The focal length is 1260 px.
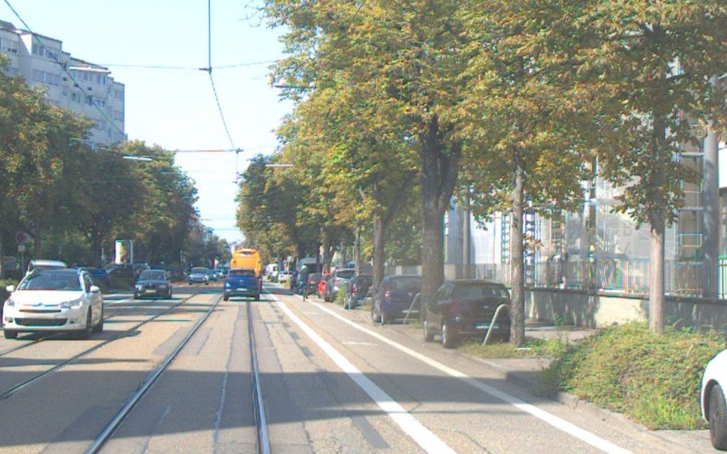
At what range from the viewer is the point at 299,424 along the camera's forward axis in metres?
12.7

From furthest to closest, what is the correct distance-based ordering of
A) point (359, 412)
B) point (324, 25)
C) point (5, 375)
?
point (324, 25) > point (5, 375) > point (359, 412)

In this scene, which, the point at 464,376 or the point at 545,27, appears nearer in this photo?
the point at 545,27

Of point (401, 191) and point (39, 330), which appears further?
point (401, 191)

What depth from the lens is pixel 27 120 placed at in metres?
50.0

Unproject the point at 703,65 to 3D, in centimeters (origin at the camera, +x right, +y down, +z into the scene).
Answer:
(394, -179, 1499)

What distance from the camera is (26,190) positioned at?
59.7 meters

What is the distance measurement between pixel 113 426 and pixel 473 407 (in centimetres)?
453

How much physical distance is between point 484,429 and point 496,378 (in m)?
7.51

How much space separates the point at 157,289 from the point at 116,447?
52.0 m

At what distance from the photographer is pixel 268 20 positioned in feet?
107

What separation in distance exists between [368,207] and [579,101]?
2659 cm

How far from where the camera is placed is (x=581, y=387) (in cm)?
1603

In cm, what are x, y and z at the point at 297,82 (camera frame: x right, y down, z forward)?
(-255, -529, 4866)

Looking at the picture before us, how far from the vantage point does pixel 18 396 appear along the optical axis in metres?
15.1

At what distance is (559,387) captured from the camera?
17049 millimetres

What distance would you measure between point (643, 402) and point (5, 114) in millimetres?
32153

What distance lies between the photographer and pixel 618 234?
167 feet

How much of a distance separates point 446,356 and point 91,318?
26.4 ft

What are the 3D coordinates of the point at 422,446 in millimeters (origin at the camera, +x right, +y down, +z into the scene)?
(516, 1835, 11091)

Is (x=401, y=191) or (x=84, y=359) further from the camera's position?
(x=401, y=191)

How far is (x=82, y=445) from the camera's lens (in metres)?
10.9

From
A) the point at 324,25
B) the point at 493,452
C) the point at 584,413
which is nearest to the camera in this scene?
the point at 493,452
